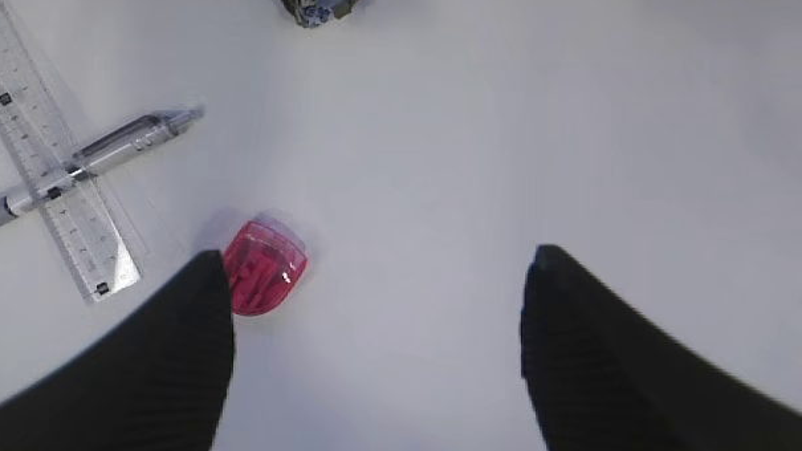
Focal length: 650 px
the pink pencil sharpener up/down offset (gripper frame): down by 0.12 m
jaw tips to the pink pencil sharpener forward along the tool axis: 0.16 m
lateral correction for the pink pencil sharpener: left by 0.05 m
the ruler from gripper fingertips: 0.25 m
